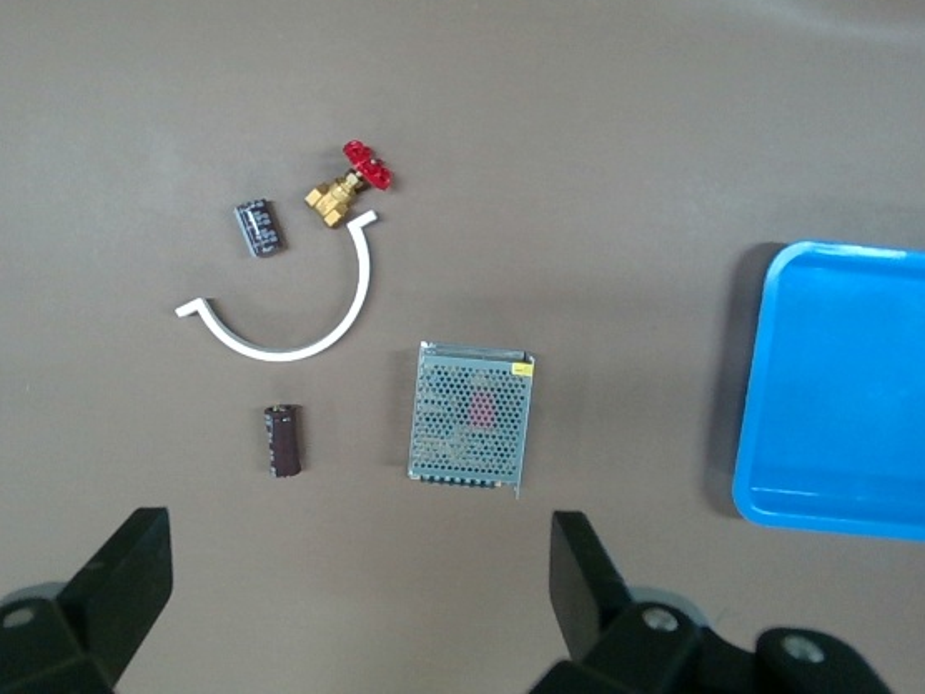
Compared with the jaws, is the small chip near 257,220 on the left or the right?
left
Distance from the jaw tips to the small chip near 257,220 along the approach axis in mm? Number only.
413
